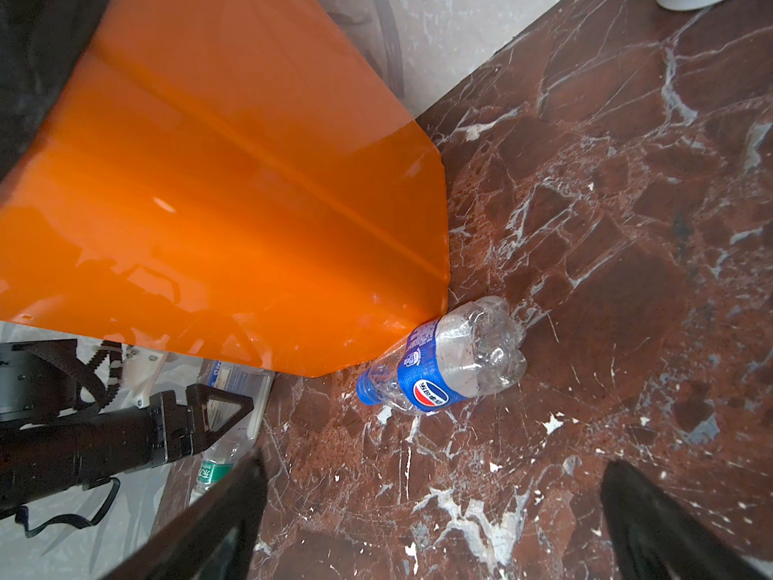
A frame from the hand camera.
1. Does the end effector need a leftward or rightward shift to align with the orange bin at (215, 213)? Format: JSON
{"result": "left"}
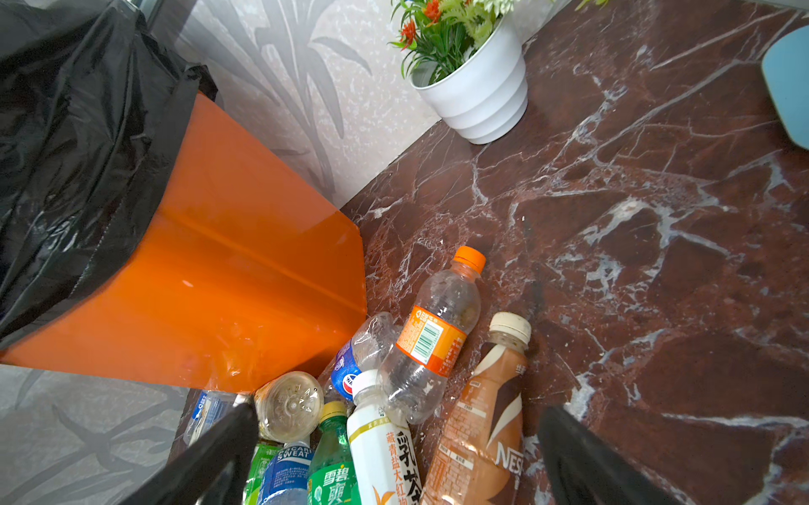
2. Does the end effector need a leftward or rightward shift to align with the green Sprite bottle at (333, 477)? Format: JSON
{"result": "left"}
